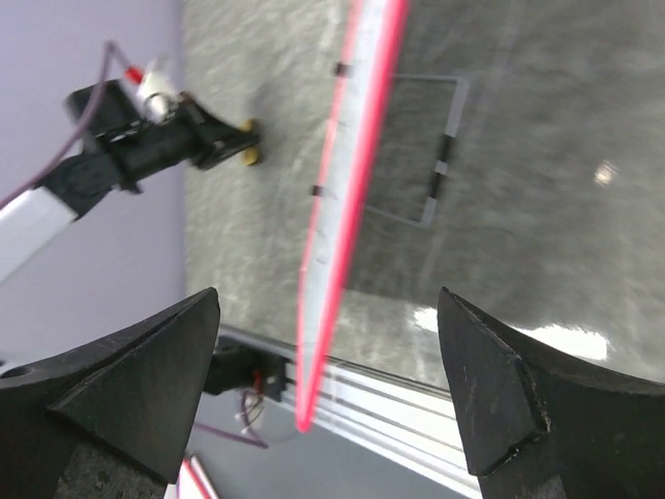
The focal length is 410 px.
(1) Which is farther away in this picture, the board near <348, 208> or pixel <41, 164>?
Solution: Pixel <41, 164>, by depth.
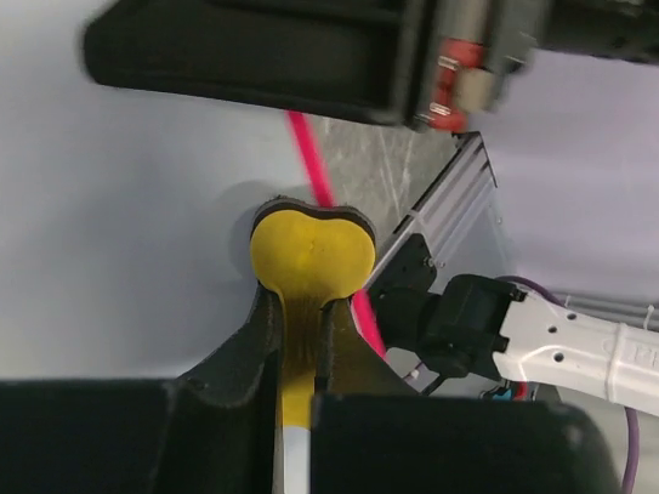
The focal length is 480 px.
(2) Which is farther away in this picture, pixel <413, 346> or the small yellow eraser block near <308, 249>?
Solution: Pixel <413, 346>, by depth.
